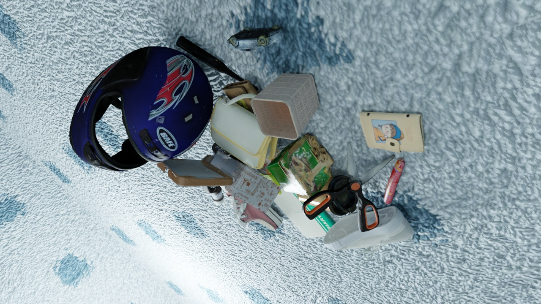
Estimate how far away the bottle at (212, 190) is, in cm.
120.1
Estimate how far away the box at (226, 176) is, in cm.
94.4
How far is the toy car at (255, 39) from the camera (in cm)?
74.4
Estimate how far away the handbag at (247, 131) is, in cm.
86.3
